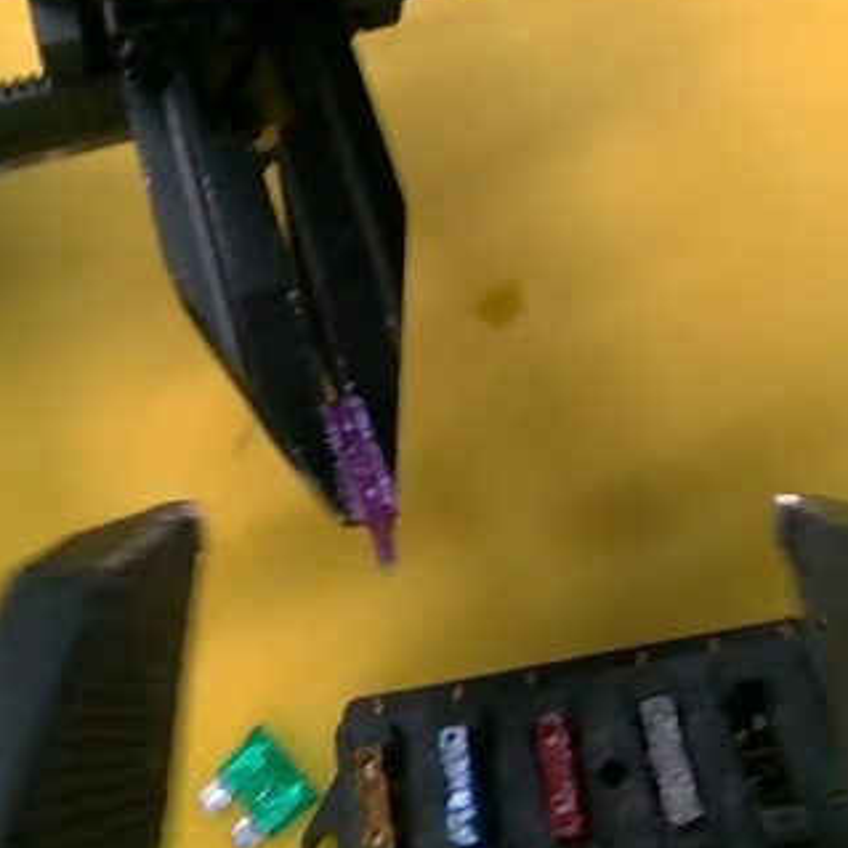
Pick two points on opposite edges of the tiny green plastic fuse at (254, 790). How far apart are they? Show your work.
Real size ≈ 1.7 cm
Edge pixels: (227, 758), (285, 827)
Apparent size = √((285 − 227)² + (827 − 758)²) = 90 px
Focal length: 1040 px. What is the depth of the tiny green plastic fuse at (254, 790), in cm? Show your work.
Depth = focal length × real size ÷ apparent size = 1040 × 1.7 ÷ 90 = 19.6 cm
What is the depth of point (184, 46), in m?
0.15
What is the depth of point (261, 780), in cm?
19.6
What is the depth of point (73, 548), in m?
0.09
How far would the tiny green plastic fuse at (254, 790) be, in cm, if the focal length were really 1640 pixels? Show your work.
Depth = focal length × real size ÷ apparent size = 1640 × 1.7 ÷ 90 = 31.0 cm
